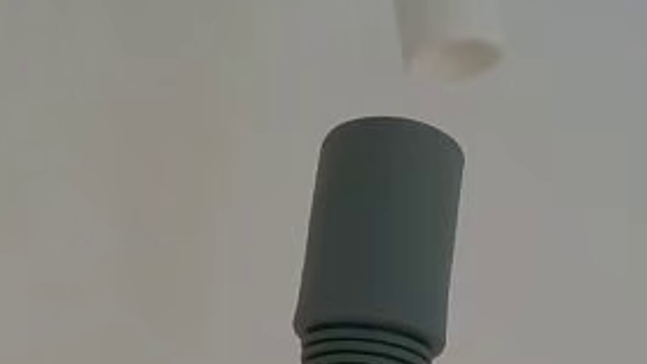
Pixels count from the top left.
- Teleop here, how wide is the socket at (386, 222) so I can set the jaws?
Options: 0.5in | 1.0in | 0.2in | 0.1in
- 1.0in
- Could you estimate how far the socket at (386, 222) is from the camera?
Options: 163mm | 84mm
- 163mm
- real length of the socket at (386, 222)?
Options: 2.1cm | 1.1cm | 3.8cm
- 3.8cm
